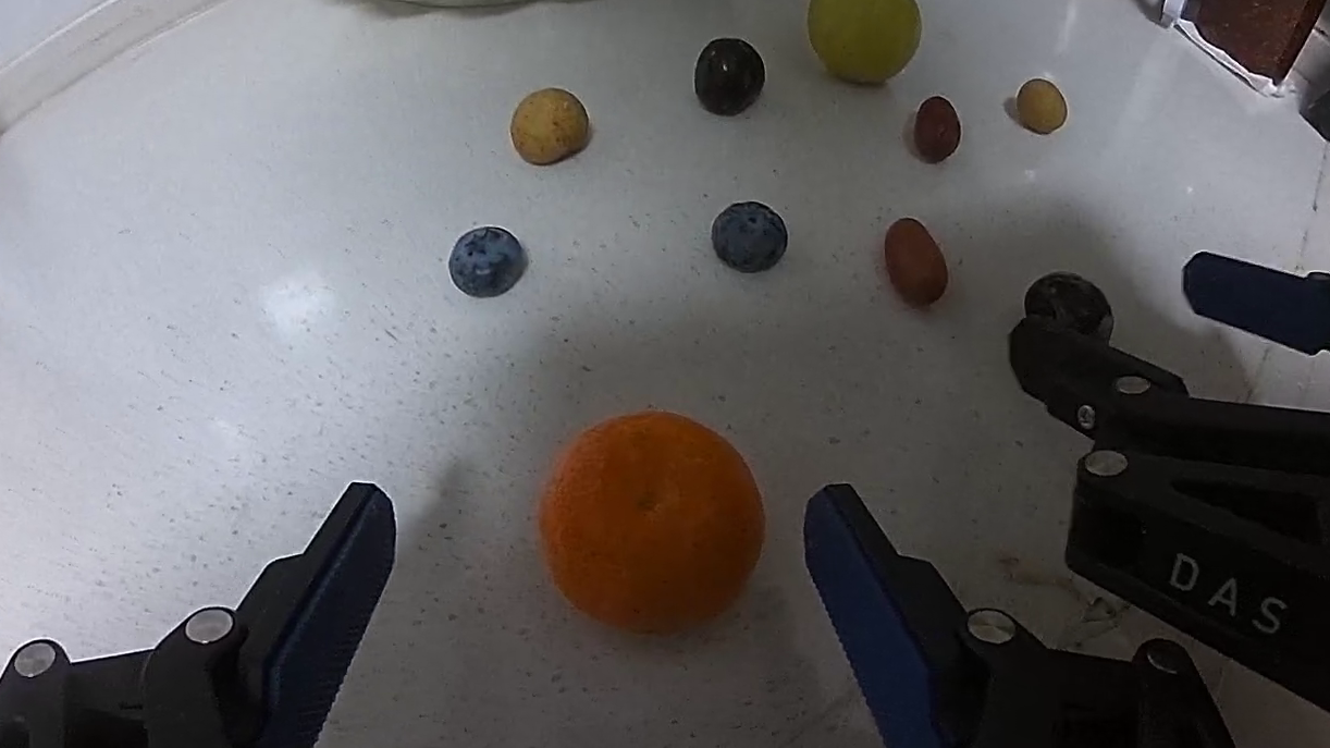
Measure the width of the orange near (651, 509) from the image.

1.7 inches

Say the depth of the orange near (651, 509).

4.7 inches

